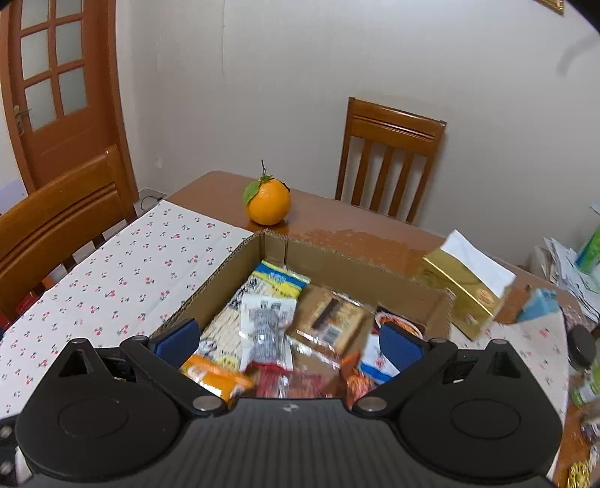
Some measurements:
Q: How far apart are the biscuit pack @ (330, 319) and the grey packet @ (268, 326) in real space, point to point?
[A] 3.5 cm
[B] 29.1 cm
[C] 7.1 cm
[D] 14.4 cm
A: C
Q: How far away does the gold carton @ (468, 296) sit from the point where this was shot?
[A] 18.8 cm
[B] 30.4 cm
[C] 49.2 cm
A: B
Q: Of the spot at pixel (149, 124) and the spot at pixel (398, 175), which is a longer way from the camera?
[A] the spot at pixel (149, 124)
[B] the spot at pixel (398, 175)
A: A
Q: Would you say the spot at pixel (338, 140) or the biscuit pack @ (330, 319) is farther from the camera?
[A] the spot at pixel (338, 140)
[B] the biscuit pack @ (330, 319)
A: A
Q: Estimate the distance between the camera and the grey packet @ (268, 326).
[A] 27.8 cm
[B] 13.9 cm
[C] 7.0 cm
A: A
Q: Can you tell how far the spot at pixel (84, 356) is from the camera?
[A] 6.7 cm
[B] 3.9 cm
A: A
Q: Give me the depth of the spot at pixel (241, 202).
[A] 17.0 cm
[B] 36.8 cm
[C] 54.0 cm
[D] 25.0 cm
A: C
